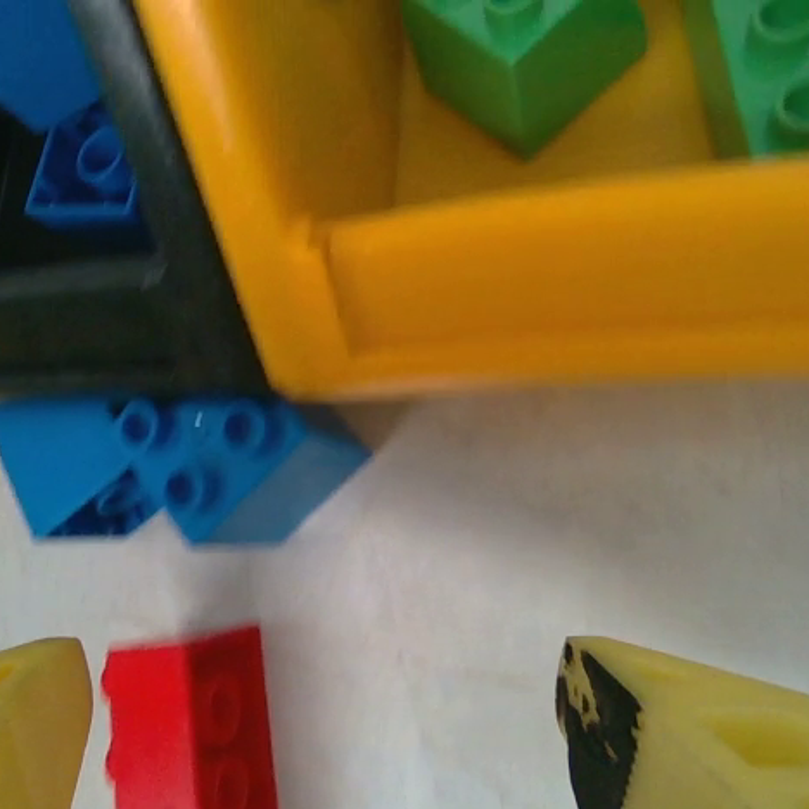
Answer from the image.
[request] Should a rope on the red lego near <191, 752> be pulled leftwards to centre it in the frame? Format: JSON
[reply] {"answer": "no"}
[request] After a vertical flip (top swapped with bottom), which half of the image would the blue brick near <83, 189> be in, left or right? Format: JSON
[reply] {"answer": "left"}
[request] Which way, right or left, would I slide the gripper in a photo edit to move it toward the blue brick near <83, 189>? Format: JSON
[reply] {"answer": "left"}
